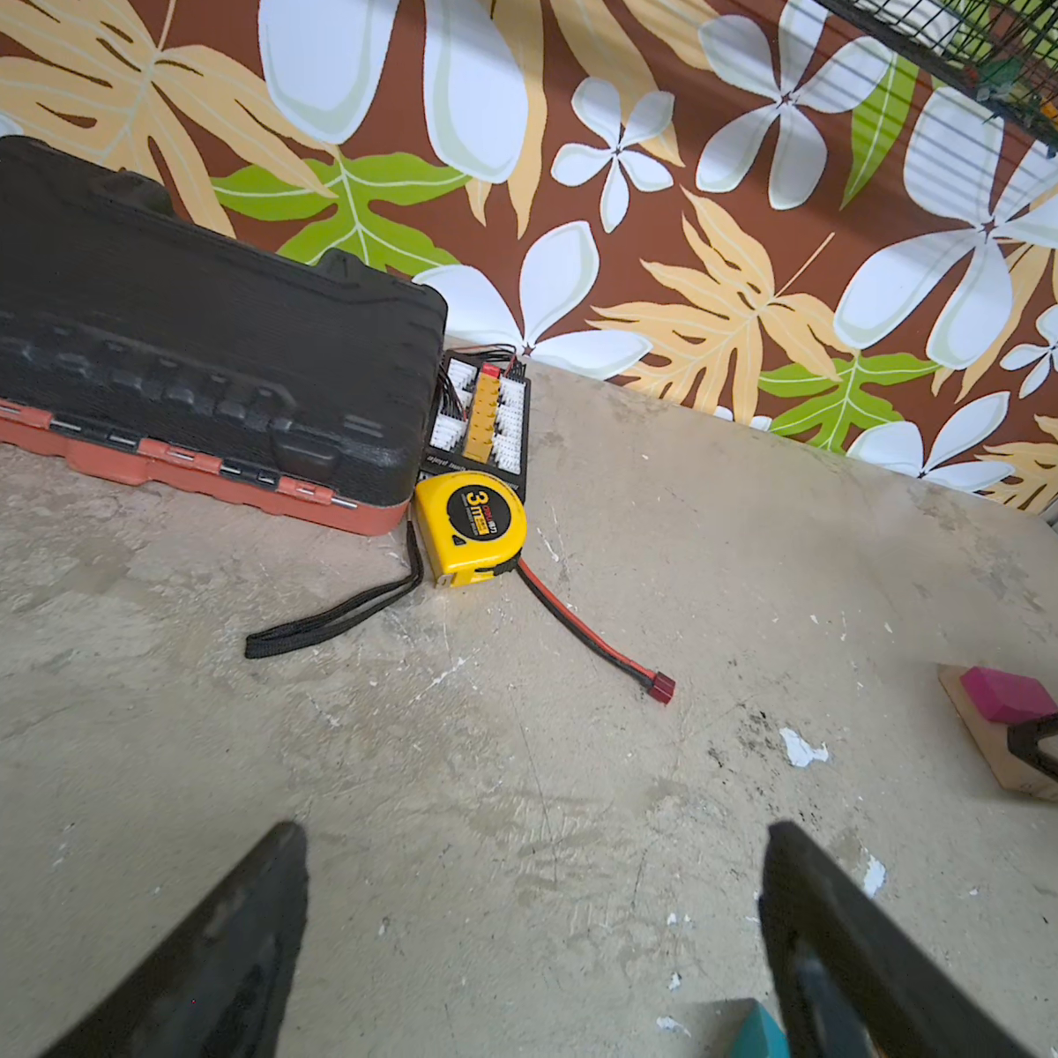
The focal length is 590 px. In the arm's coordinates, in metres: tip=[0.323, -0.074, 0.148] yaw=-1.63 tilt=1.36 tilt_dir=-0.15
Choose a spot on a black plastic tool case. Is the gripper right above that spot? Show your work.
Black plastic tool case: at (2, 299)
Spot straight below the gripper: below the image
Offset right in the image ~ -0.207 m
Offset up in the image ~ 0.210 m
Image right, in the arm's axes = (cos(yaw), sin(yaw)) = (cos(-1.63), sin(-1.63)) = (-0.059, -0.998)
Image up, in the arm's axes = (-sin(yaw), cos(yaw)) = (0.998, -0.059)
Move = offset right * image right + offset up * image up = -0.207 * (-0.059, -0.998) + 0.210 * (0.998, -0.059) = (0.222, 0.194) m
Goal = tip + move = (0.323, -0.074) + (0.222, 0.194) = (0.545, 0.120) m
Distance to move = sqrt(0.222**2 + 0.194**2) = 0.295 m
Lined up (within 0.02 m)? 0.295 >= 0.02, so no
